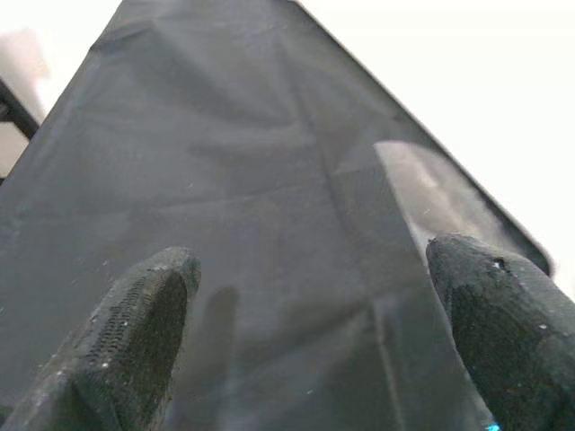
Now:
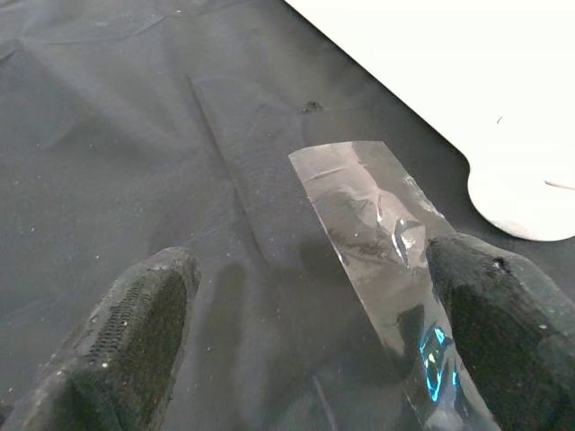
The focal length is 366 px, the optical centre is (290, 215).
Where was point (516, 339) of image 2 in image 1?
on the gripper
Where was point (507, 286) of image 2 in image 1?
on the gripper
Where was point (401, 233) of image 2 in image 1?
hidden
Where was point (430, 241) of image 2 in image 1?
on the gripper
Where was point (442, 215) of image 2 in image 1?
hidden
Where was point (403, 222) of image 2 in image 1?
hidden
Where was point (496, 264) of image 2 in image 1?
on the gripper
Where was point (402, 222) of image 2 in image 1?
hidden
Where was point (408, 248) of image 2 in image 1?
hidden
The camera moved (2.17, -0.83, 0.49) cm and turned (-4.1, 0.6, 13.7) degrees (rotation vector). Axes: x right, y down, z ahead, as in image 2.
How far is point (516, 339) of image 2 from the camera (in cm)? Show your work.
In image 1: it moves with the camera, so can't triangulate
Estimated depth ≈ 6.5 cm
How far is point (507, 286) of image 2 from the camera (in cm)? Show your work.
In image 1: it moves with the camera, so can't triangulate
Estimated depth ≈ 6.9 cm
